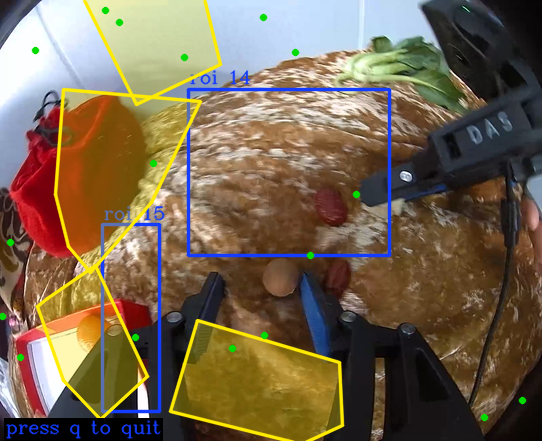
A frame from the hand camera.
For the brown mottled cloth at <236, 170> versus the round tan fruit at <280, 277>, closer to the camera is the round tan fruit.
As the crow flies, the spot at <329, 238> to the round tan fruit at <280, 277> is 0.042 meters.
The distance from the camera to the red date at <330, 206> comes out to 0.126 meters.
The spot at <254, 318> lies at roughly 0.109 meters from the camera.
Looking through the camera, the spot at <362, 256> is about 0.120 meters away.
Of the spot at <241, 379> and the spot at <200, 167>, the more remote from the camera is the spot at <200, 167>.
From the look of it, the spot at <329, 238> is 0.127 meters from the camera.
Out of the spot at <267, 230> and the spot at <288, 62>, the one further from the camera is the spot at <288, 62>.
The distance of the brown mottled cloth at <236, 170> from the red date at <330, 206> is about 0.073 meters.
